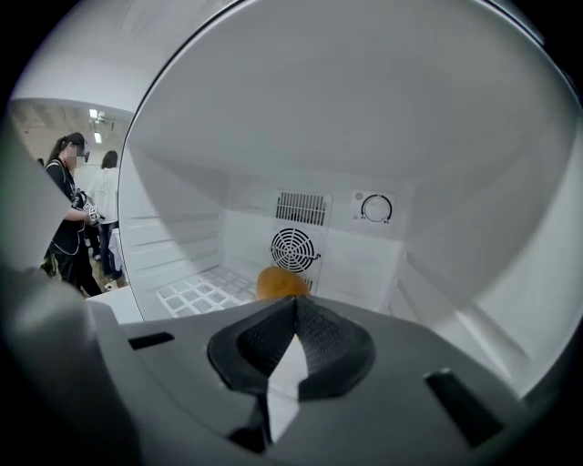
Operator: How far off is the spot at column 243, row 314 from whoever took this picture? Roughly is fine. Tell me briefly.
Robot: Its depth is about 0.07 metres.
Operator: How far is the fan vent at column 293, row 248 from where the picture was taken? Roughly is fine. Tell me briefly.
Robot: Approximately 0.23 metres.
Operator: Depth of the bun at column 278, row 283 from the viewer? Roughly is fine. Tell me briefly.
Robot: That's 0.16 metres.
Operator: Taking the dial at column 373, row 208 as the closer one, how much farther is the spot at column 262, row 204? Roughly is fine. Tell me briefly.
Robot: Around 0.07 metres, I think.
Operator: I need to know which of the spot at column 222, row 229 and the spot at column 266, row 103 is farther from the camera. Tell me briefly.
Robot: It's the spot at column 222, row 229.
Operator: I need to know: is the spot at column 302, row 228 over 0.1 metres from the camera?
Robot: yes
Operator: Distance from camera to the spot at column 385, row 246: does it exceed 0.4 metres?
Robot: no
